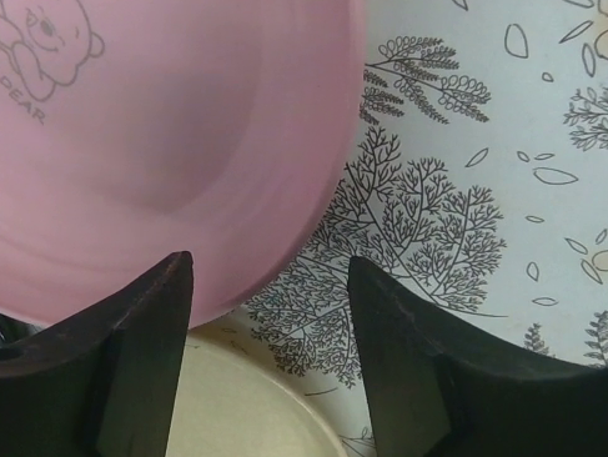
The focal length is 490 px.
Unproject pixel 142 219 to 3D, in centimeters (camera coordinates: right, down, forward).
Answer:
(-5.7, -0.3, 17.1)

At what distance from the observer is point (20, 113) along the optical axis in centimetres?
15.9

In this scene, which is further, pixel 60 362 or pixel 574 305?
pixel 574 305

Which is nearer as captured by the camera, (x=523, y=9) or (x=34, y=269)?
(x=523, y=9)

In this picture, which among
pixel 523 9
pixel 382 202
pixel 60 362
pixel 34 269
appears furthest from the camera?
pixel 34 269

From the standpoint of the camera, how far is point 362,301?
0.133 metres

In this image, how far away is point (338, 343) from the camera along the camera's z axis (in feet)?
0.608

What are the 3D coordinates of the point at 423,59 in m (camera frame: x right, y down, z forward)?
(0.031, -0.044, 0.128)

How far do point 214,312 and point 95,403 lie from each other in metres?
0.082

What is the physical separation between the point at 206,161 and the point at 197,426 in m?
0.139

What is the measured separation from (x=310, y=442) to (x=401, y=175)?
0.133 metres

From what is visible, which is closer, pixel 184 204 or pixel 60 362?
pixel 60 362

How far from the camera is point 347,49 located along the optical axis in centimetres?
11.0

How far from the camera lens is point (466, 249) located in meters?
0.154

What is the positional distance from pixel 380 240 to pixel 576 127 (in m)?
0.062

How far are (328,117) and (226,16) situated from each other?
0.132 feet

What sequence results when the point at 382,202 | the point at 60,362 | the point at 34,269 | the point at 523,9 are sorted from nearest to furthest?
1. the point at 60,362
2. the point at 523,9
3. the point at 382,202
4. the point at 34,269

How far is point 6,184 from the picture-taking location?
0.172 metres

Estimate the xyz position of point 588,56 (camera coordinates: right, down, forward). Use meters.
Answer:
(0.069, -0.042, 0.120)

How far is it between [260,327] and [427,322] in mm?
104

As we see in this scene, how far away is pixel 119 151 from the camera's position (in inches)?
6.23

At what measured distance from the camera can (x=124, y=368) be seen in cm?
8.7

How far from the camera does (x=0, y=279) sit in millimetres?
175
